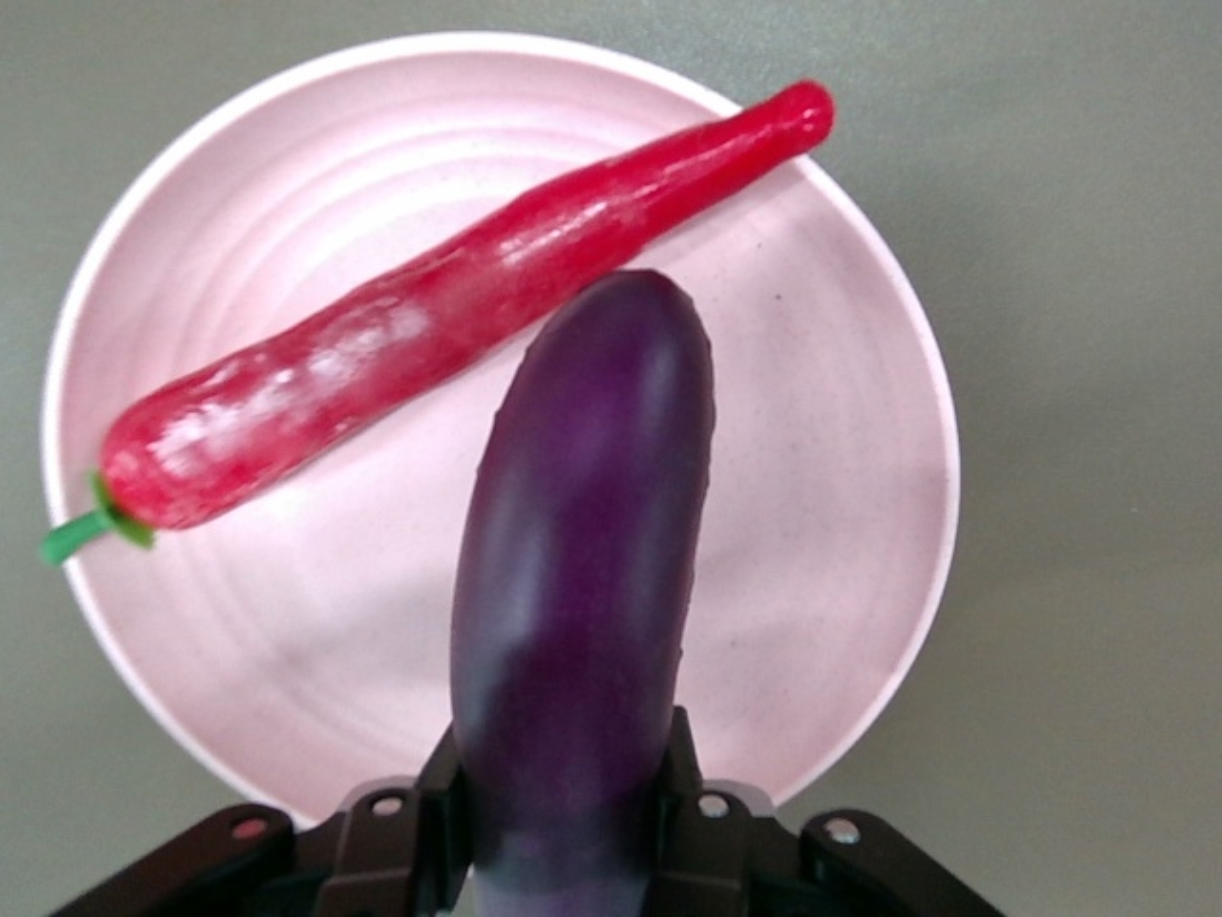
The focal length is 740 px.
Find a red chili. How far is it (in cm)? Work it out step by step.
Pixel: (438, 314)
Endpoints: (98, 501), (832, 107)
Span in pixels = sqrt((832 - 98)^2 + (501 - 107)^2) = 833 px
Physical span: about 17.3 cm
Distance = focal length * physical span / span in pixels = 740 * 17.3 / 833 = 15.4 cm
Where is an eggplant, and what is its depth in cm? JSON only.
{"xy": [583, 554], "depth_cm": 10.6}
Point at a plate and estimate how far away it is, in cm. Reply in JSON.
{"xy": [839, 574], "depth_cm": 17.7}
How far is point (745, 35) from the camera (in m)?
0.15
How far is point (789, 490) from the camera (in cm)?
17.6
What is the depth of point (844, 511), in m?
0.17
